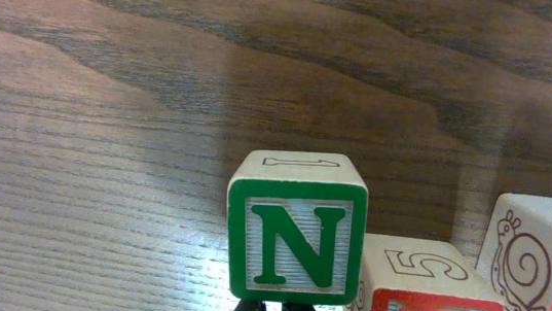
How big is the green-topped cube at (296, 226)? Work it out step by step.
Real size ~ 3.7 cm
Opposite edges: (293, 301), (299, 152)
Size in pixels = sqrt((299 - 293)**2 + (301 - 152)**2) = 149 px
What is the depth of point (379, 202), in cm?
10.0
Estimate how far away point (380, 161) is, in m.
0.097
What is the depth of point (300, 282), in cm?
7.3
